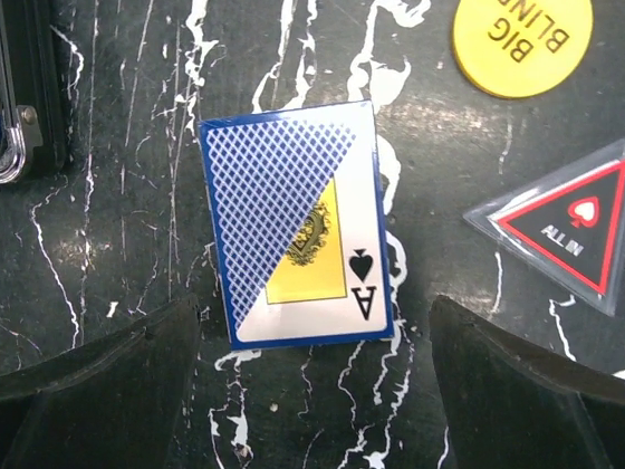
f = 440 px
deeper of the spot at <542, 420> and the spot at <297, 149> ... The spot at <297, 149>.
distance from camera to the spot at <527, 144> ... 17.6 centimetres.
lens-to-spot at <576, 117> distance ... 17.3 centimetres.
